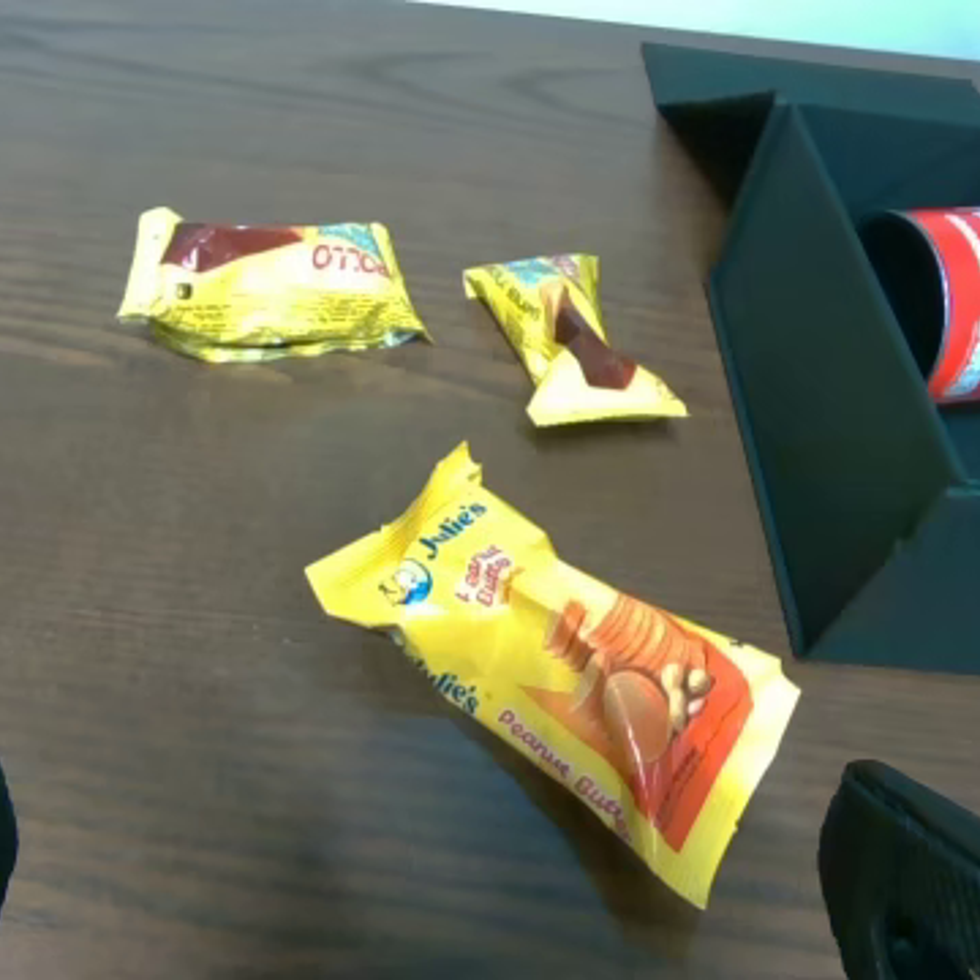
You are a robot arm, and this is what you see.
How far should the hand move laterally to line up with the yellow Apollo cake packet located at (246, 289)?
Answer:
Left 2.2 inches.
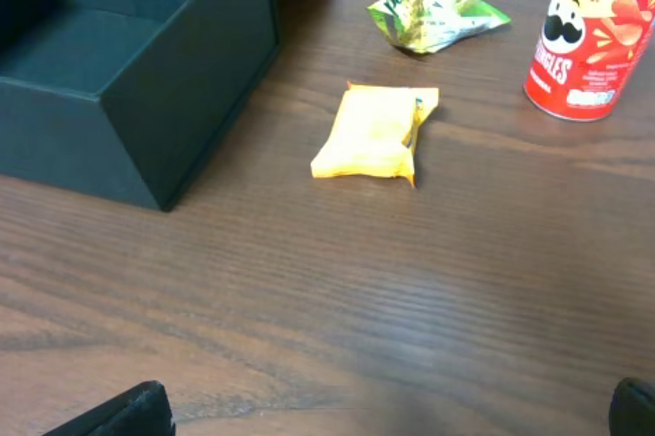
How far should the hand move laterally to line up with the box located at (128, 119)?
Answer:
Left 4.8 inches.
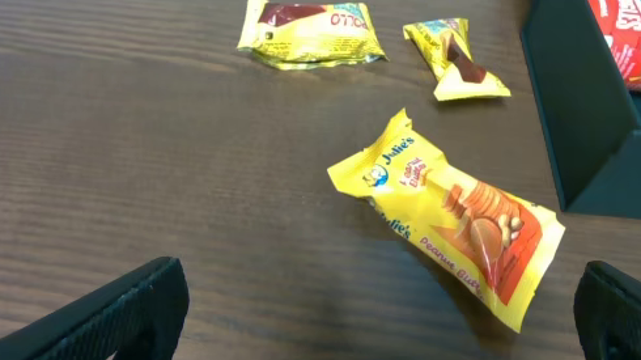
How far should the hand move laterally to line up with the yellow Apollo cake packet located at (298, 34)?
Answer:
Left 2.2 inches.
